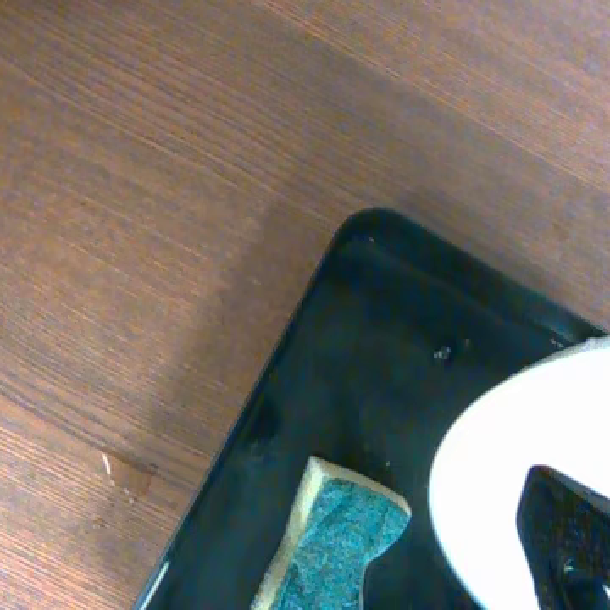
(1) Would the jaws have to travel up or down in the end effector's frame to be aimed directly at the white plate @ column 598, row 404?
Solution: down
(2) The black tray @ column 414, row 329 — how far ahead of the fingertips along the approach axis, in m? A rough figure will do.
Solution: 0.20
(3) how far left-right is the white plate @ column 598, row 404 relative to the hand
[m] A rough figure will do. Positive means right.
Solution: 0.10
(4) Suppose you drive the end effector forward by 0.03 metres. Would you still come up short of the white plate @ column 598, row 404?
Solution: Yes.
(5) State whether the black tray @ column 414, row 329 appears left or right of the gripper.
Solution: right
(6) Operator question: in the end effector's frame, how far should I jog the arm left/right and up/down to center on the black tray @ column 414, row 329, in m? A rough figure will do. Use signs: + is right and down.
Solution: [0.09, 0.08]
